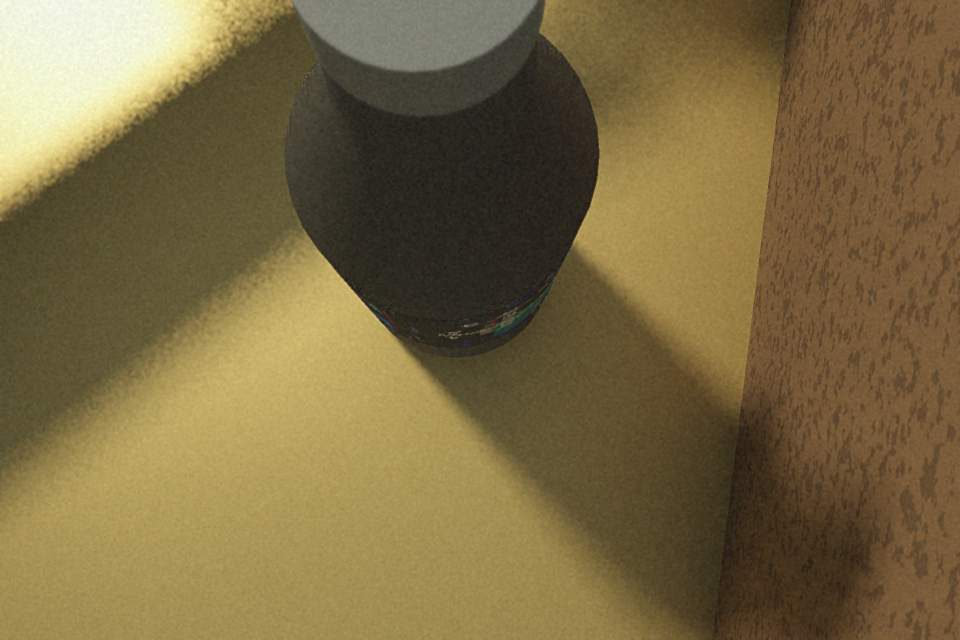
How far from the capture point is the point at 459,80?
0.408 ft

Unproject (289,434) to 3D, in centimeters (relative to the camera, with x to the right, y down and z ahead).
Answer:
(-5.9, 3.5, 34.5)

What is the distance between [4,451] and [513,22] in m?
0.279

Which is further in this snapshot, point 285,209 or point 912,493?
point 285,209

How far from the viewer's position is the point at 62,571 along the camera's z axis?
0.341 meters

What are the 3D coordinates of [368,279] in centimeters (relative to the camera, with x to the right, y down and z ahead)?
(-2.1, -0.7, 20.6)

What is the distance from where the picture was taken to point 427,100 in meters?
0.130

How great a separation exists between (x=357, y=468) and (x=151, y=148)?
0.120 m

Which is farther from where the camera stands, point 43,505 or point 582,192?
point 43,505

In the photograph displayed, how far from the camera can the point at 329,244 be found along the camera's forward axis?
0.205 meters

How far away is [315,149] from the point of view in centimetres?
18.8

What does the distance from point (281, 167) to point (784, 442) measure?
0.571ft

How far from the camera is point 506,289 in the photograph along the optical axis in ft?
0.684

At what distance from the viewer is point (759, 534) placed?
0.993 ft

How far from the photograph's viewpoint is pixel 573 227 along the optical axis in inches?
8.21

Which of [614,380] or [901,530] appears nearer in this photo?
[901,530]

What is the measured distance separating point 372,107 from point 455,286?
0.067 metres

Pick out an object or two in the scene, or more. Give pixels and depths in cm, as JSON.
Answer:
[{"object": "bottle", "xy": [441, 162], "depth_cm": 15.8}]
